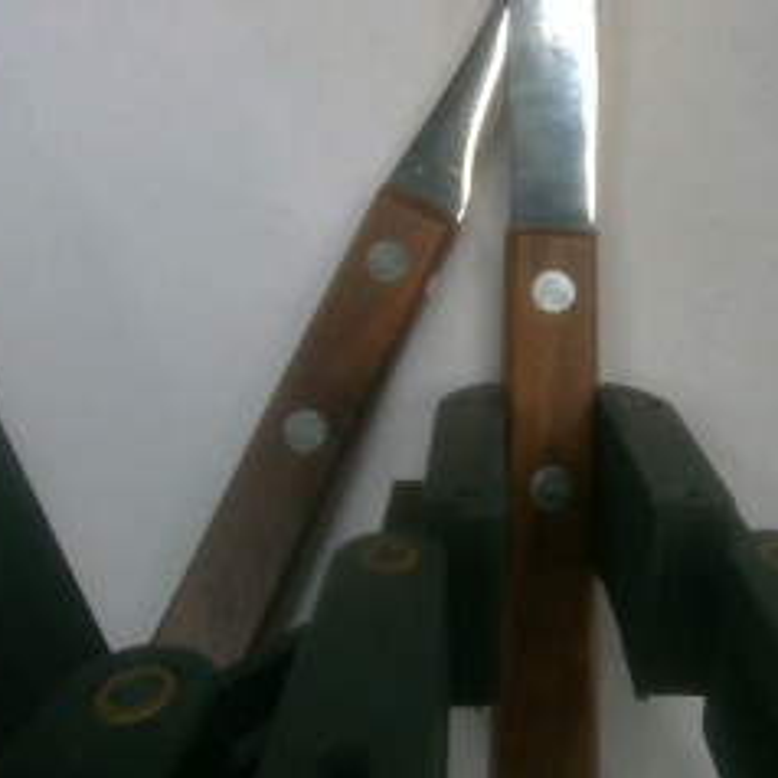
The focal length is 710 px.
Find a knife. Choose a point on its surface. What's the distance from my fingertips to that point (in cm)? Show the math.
Where the fingertips would meet: at (542, 434), depth: about 11.2 cm
Knife: at (547, 374), depth: about 8.7 cm
Ahead = object depth - fingertip depth = 8.7 - 11.2 = -2.5 cm
Right of the fingertips: about -0.1 cm
Down from the fingertips: about -0.9 cm
Distance = sqrt(ahead^2 + right^2 + down^2) = sqrt((-2.5)^2 + (-0.1)^2 + (-0.9)^2) = 2.7 cm
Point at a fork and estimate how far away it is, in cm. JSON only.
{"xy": [335, 393], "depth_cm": 10.4}
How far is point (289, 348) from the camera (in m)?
0.113
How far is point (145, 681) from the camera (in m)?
0.056
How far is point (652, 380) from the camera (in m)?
0.114
